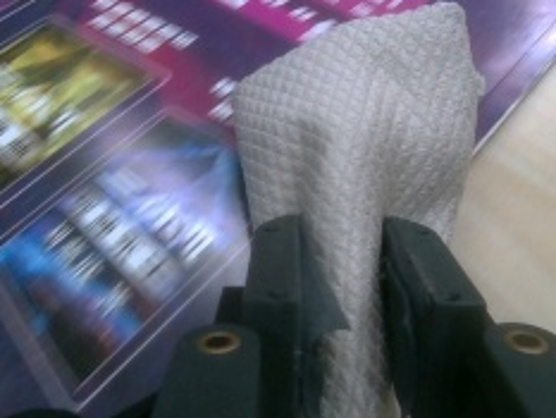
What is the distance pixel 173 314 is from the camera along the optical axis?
11.0 centimetres

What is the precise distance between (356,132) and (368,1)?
0.088 meters

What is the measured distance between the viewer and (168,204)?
12.2 cm

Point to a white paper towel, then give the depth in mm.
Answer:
(366, 142), 87 mm

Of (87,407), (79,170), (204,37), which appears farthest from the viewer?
(204,37)

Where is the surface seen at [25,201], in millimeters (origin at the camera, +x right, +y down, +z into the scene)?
(-58, -2, 120)

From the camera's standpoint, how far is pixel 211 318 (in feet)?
0.359

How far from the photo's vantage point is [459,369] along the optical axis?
0.221 ft

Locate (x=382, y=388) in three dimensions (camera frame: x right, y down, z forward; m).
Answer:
(0.016, 0.027, 0.077)

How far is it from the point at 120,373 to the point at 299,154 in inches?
2.23

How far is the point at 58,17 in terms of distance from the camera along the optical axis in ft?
0.485

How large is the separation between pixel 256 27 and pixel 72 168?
0.065 m

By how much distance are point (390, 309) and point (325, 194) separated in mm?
21

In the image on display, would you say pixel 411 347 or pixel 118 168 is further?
pixel 118 168

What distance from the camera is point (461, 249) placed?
128 millimetres

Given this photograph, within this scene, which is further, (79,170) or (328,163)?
(79,170)

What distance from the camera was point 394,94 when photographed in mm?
93

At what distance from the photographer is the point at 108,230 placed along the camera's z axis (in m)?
0.118
